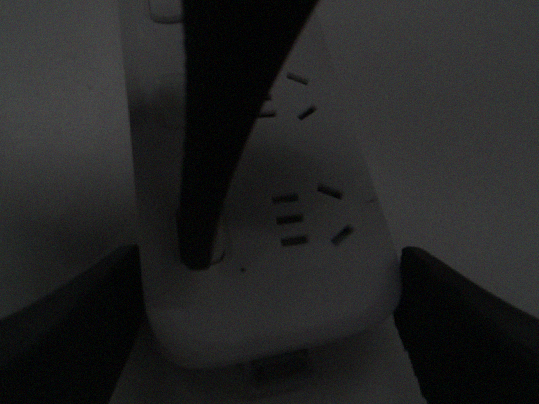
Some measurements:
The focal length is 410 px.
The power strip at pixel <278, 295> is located 1.5 centimetres from the end effector's fingertips.
